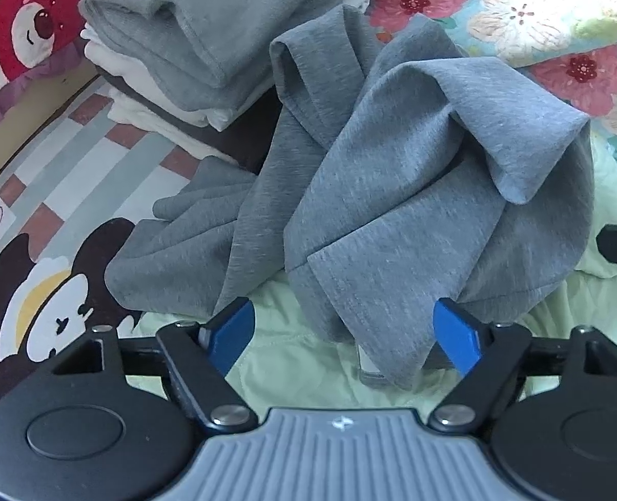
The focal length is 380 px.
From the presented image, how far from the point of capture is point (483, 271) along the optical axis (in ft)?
0.868

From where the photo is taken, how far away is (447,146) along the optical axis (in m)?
0.252

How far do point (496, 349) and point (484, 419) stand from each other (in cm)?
2.9

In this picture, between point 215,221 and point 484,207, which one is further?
point 215,221

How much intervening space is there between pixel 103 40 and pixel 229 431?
0.428 metres

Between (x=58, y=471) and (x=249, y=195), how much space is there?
31.3 centimetres

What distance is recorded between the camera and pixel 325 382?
0.321 metres

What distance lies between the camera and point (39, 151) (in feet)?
1.713

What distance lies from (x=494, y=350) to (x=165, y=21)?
1.251 ft

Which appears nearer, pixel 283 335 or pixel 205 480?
pixel 205 480

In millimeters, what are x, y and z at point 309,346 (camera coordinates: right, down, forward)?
(0, 86, 337)

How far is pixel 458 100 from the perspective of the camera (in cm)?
23.3

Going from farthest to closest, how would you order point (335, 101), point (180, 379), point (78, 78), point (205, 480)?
point (78, 78) > point (335, 101) > point (180, 379) > point (205, 480)

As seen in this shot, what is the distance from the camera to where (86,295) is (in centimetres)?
38.4

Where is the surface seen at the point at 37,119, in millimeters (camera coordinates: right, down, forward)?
(-515, -235, 550)

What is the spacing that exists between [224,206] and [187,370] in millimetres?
296

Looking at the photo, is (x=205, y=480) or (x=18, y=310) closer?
(x=205, y=480)

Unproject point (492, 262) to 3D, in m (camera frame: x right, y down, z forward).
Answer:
(0.138, 0.010, 0.264)

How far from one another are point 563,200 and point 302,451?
0.284 meters

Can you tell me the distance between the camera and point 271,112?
1.264 ft

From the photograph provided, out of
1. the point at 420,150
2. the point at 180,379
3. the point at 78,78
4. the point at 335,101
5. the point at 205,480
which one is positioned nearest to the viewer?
the point at 205,480

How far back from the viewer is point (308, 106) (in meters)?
0.328

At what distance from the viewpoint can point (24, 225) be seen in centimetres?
44.3
